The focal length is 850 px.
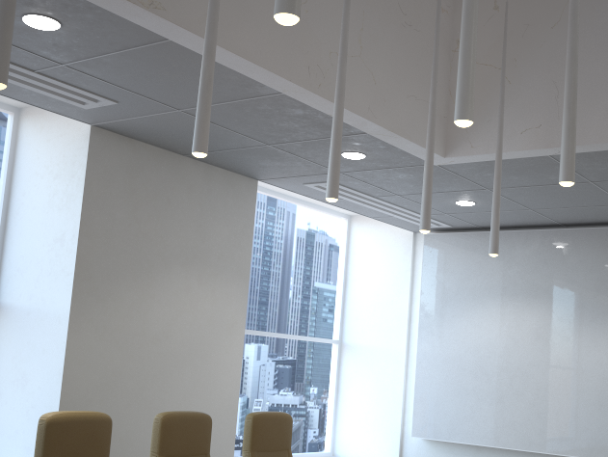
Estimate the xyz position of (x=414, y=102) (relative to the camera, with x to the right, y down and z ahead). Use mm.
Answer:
(858, -970, 6604)

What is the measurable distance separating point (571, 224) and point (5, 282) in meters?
5.86

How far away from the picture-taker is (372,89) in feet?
20.2

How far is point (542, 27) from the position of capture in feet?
21.7

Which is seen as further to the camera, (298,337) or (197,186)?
(298,337)

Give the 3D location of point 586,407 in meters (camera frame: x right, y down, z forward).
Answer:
(2.99, 1.89, 8.81)

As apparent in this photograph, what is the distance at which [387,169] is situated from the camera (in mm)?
7528

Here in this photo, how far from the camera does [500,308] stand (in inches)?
379

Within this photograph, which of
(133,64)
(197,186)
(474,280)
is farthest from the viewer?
(474,280)

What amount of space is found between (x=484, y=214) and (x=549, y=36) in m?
2.98

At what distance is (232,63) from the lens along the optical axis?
5.20 m

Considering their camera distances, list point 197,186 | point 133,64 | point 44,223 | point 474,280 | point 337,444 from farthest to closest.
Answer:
point 337,444 → point 474,280 → point 197,186 → point 44,223 → point 133,64

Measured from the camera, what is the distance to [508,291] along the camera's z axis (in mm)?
9609

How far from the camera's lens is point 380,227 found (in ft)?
36.3

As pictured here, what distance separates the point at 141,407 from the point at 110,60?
10.3 ft

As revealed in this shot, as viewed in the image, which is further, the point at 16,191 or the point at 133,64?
the point at 16,191

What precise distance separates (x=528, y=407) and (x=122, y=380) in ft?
14.9

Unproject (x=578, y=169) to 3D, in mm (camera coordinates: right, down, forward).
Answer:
(2272, -492, 6971)

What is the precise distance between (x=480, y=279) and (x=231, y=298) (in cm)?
324

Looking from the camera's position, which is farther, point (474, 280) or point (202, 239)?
point (474, 280)

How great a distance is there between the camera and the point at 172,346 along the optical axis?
7512 millimetres

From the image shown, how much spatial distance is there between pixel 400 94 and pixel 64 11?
267 cm

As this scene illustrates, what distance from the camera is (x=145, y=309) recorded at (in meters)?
7.29
